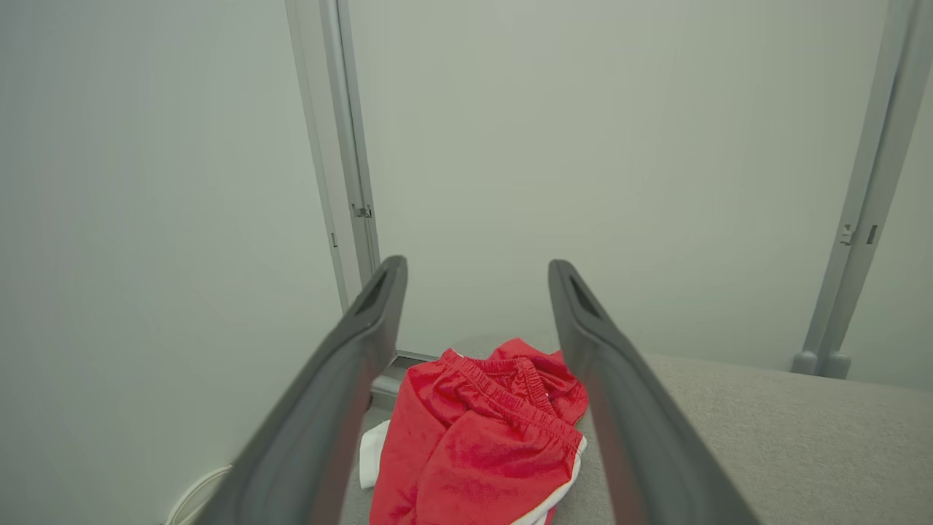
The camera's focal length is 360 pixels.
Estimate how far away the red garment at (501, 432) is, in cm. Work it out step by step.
Physical size ≈ 15.8 cm
Edges: (388, 432), (579, 432)
Size in pixels = 579 − 388 = 191 px
Distance from the camera = focal length × physical size / size in pixels = 360 × 15.8 / 191 = 29.8 cm
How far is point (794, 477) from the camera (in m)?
0.276
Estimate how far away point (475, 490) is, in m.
0.247
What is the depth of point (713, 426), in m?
0.323
